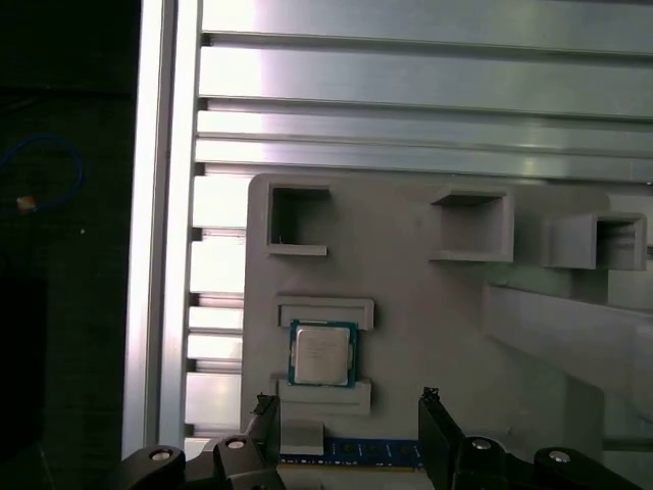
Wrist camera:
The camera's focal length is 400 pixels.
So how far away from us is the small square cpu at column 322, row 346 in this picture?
It's roughly 22 centimeters from the lens.
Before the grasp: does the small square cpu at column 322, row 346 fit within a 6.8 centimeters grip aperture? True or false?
true
